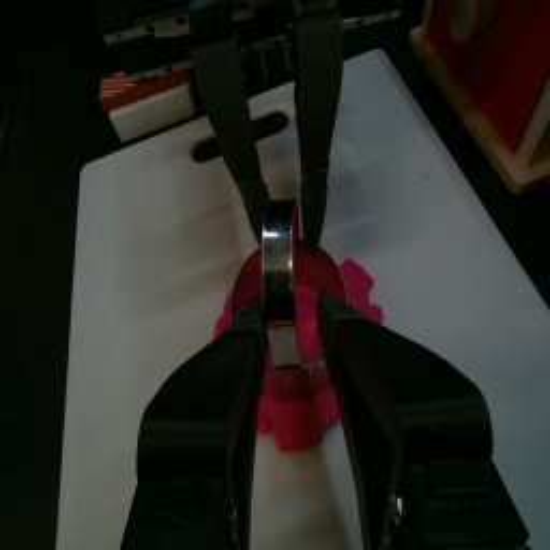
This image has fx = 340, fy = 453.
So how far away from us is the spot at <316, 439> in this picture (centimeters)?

17.0 cm

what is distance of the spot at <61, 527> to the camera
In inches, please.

6.7 in

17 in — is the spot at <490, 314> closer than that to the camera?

yes

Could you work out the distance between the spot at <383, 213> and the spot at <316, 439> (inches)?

4.9 in

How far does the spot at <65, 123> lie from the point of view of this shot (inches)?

12.8 in

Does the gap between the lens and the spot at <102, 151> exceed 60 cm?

no

